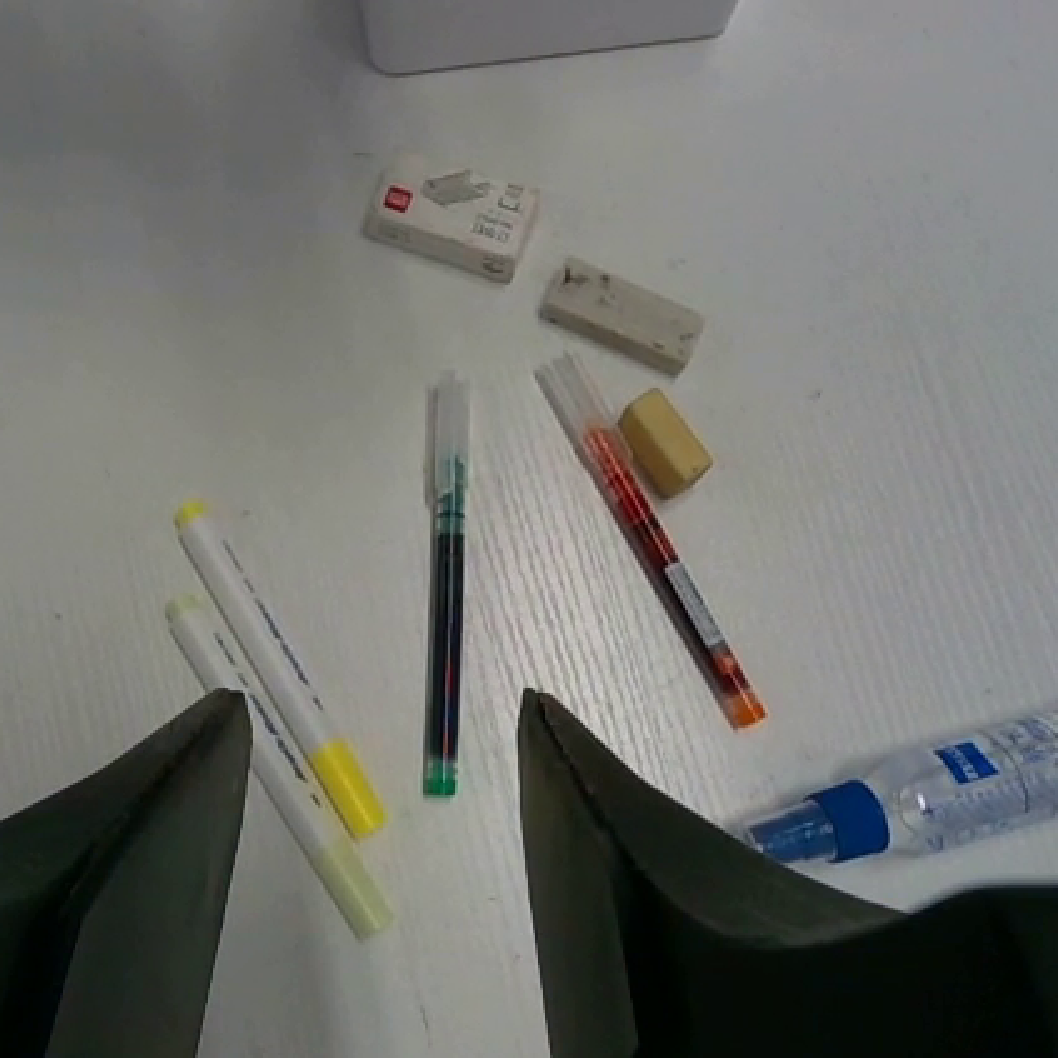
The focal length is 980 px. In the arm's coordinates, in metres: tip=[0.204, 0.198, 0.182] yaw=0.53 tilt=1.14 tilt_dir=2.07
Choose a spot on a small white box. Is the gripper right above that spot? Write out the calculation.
Small white box: pixel (441, 211)
Spot straight below the gripper: (374, 789)
Error right in the picture ≈ 0.020 m
Error up in the picture ≈ 0.198 m
Picture right, in the arm's axes = (cos(yaw), sin(yaw)) = (cos(0.53), sin(0.53)) = (0.863, 0.506)
Picture up, in the arm's axes = (-sin(yaw), cos(yaw)) = (-0.506, 0.863)
Move = error right × picture right + error up × picture up = 0.020 × (0.863, 0.506) + 0.198 × (-0.506, 0.863) = (-0.083, 0.181) m
New position = tip + move = (0.204, 0.198) + (-0.083, 0.181) = (0.121, 0.379) m
Length of the move = √((-0.083)² + 0.181²) = 0.199 m
Lined up (within 0.02 m)? 0.199 ≥ 0.02, so no
